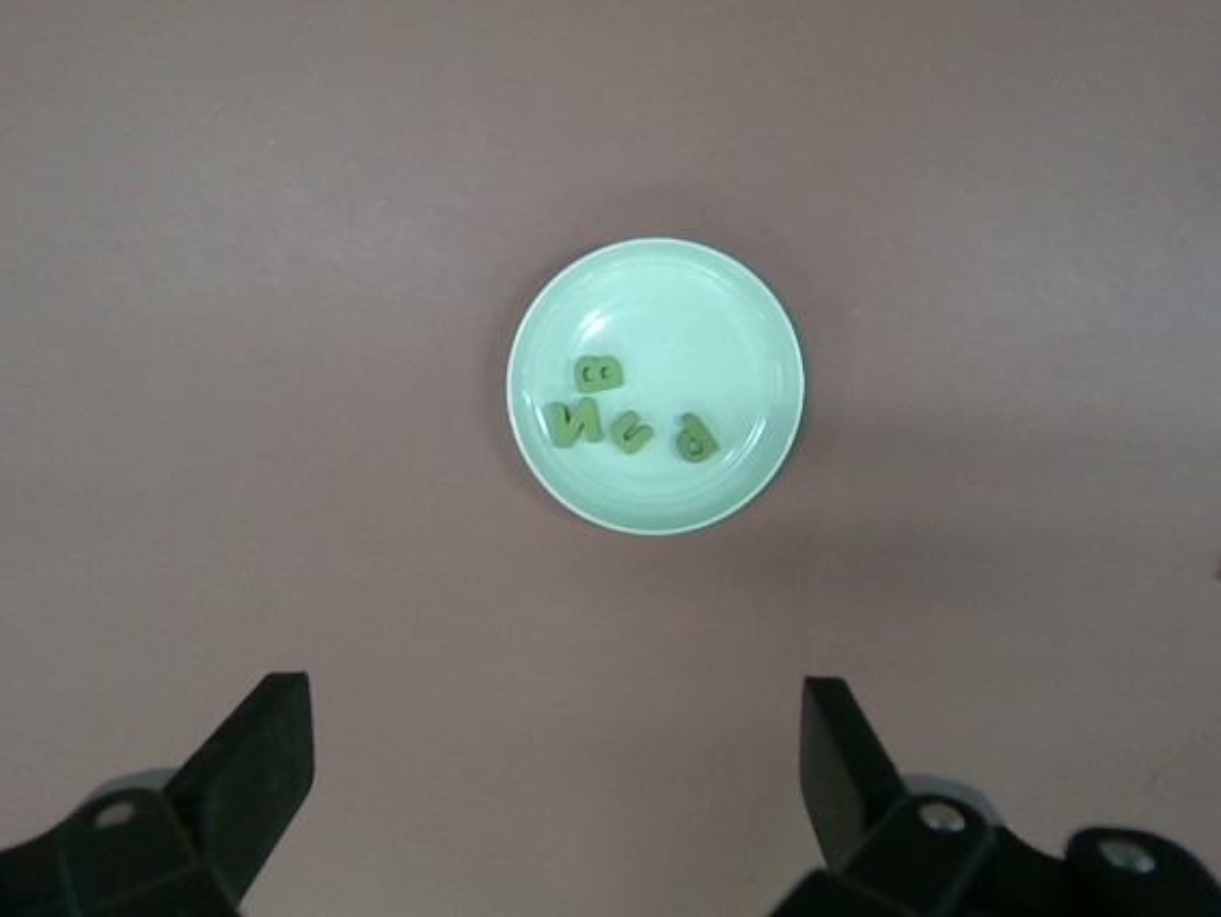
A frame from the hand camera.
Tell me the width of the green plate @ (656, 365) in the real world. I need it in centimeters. about 20.1 cm
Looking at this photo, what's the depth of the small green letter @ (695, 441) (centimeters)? about 58.6 cm
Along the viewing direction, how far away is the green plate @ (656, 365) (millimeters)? about 585 mm
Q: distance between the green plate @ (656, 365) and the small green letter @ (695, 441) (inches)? about 2.3 in
